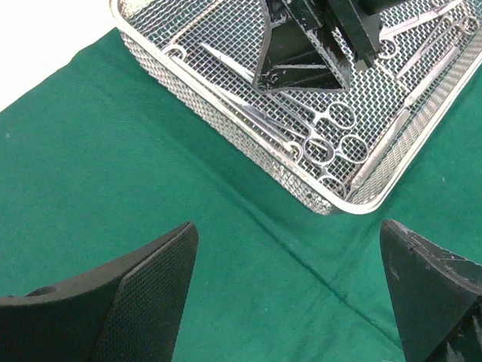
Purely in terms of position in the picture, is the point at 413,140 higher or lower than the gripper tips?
Higher
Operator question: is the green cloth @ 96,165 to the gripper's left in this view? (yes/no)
Yes
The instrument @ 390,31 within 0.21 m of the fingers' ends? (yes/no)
No
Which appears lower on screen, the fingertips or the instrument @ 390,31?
The fingertips
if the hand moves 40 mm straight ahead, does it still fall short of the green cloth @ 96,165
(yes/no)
Yes
